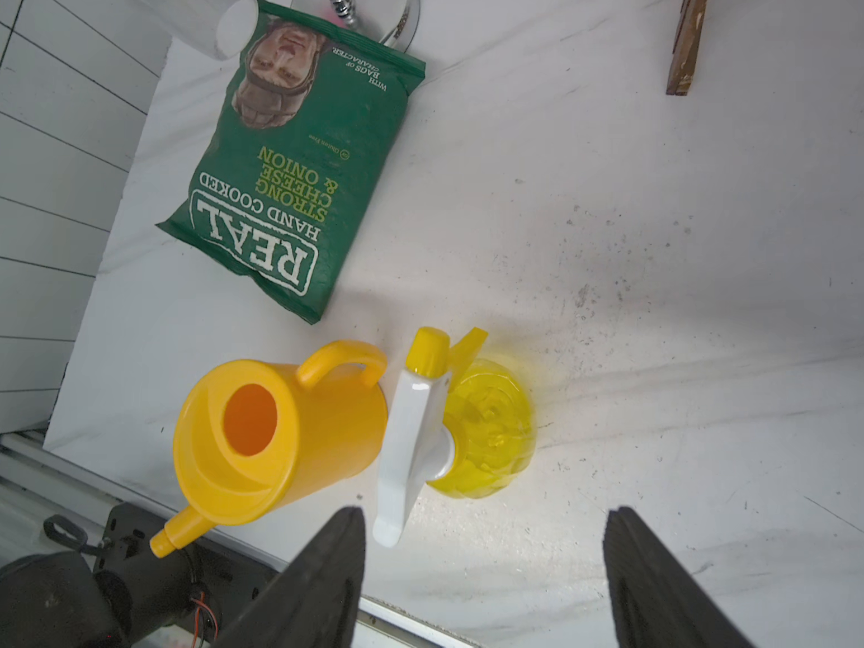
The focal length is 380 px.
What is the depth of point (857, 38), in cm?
29.6
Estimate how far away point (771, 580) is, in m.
0.26
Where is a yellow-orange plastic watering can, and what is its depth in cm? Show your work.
Location: (274, 462)
Edges: (231, 361), (288, 502)
Span in pixels = sqrt((288 - 231)^2 + (502 - 361)^2) = 152 px
Real span ≈ 9.2 cm
Distance = focal length * real span / span in pixels = 380 * 9.2 / 152 = 23.0 cm
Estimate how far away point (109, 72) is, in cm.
48.8
